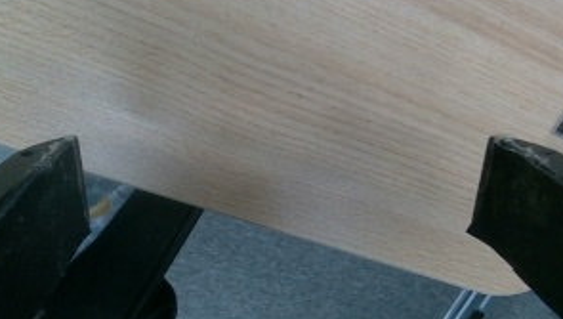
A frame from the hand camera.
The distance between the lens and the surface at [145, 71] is 11.4 centimetres.
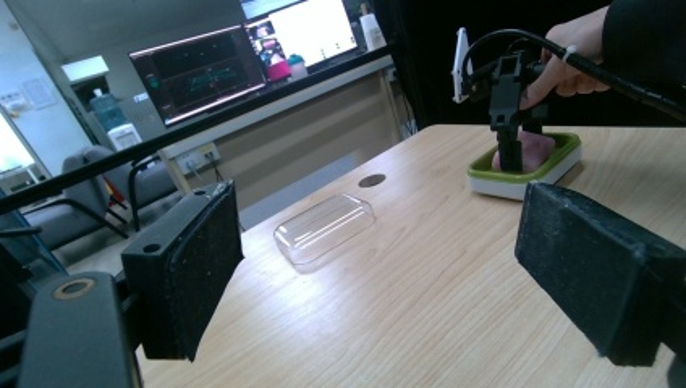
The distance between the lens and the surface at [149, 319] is 6.7 centimetres.
